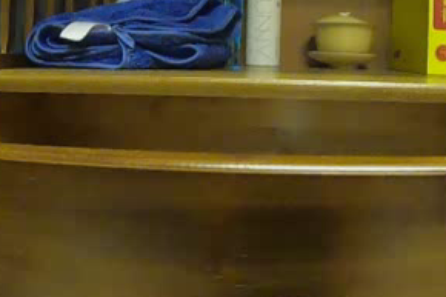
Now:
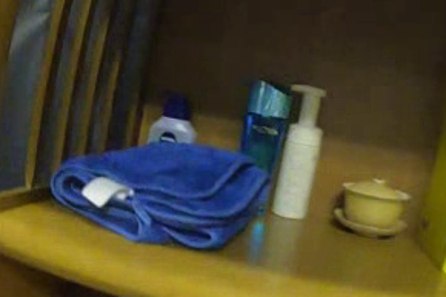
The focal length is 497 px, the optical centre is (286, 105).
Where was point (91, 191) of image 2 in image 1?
[68, 32]
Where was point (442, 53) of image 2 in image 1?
out of view
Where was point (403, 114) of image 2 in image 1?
out of view
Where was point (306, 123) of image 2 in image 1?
out of view
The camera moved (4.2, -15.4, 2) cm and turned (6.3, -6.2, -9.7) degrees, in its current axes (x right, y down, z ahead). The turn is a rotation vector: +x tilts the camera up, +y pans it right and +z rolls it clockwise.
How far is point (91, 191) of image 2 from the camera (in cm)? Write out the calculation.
In image 1: (68, 32)
Lens distortion: too large to triangulate
Depth by eye ≈ 44.5 cm
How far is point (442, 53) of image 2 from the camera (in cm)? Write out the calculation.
In image 1: out of view, so can't triangulate
Depth by eye ≈ 67.2 cm
